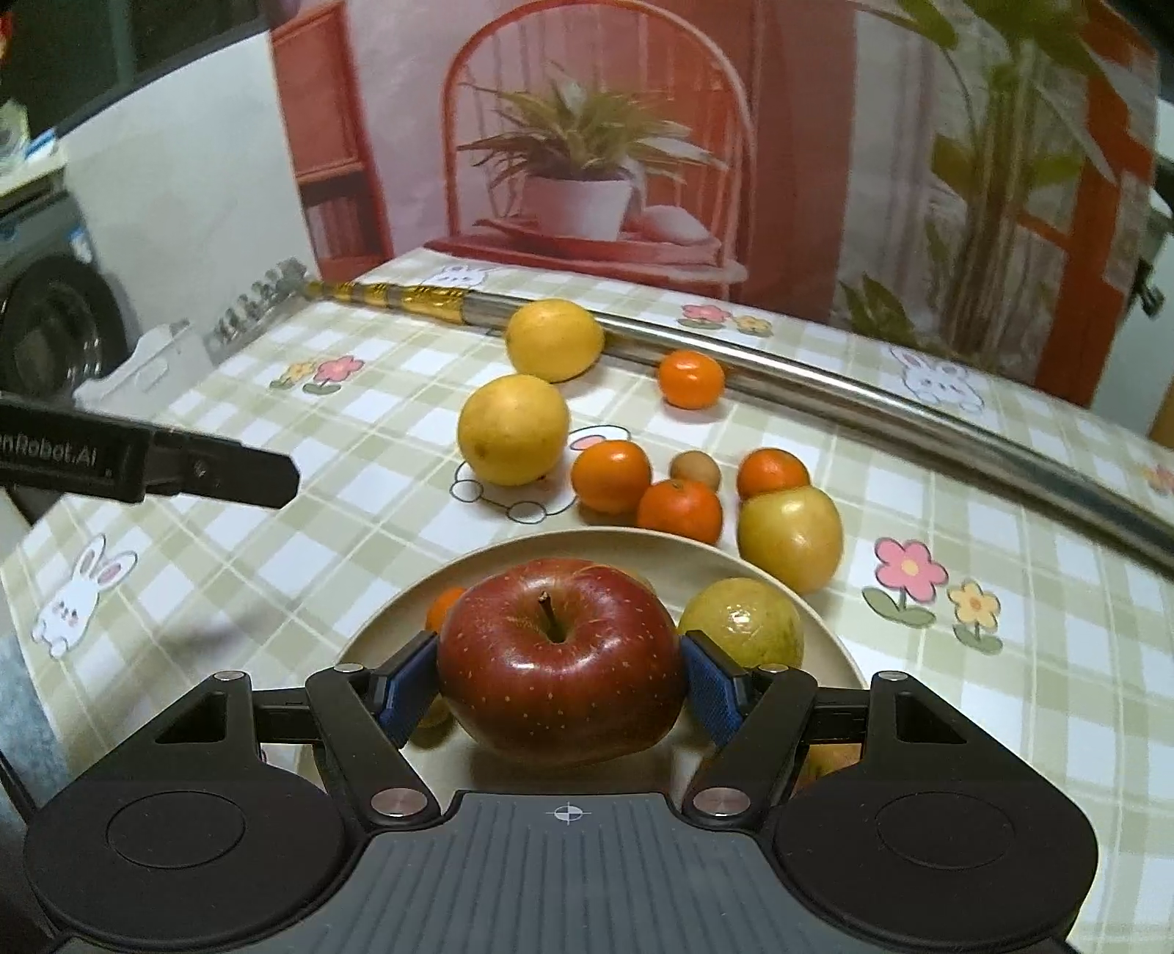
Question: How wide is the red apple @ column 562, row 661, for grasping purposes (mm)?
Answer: Edge to edge, the red apple @ column 562, row 661 spans 56 millimeters.

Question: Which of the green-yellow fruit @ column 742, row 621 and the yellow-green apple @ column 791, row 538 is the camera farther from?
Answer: For the green-yellow fruit @ column 742, row 621 versus the yellow-green apple @ column 791, row 538, the deeper object is the yellow-green apple.

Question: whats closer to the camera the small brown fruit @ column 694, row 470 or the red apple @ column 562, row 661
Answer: Comparing how far the small brown fruit @ column 694, row 470 and the red apple @ column 562, row 661 are from the camera, the nearer is the red apple.

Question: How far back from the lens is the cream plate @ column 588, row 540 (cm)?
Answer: The z-distance from the camera to the cream plate @ column 588, row 540 is 23.0 centimeters.

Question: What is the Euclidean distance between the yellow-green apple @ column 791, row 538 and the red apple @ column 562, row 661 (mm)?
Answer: The straight-line distance between the yellow-green apple @ column 791, row 538 and the red apple @ column 562, row 661 is 129 millimeters.

